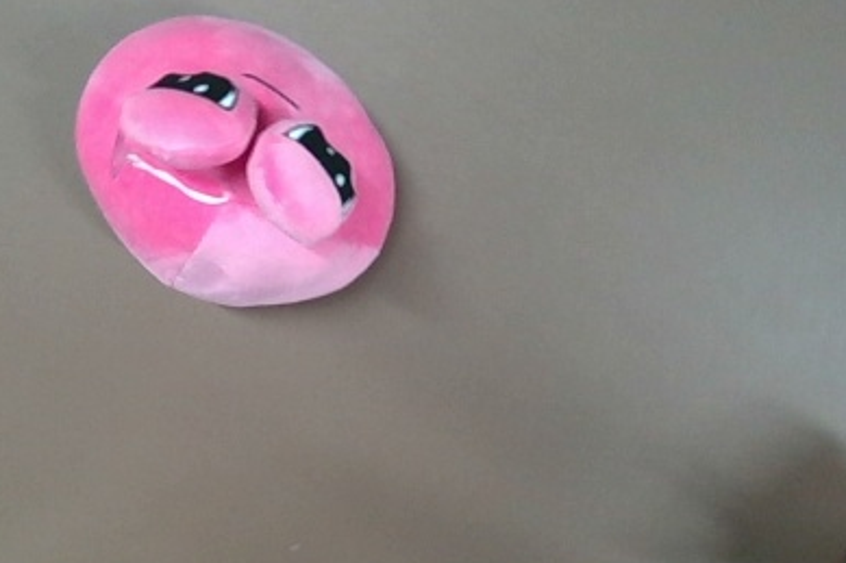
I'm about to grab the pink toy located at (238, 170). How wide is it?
184 millimeters

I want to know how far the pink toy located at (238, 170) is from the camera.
406 millimeters

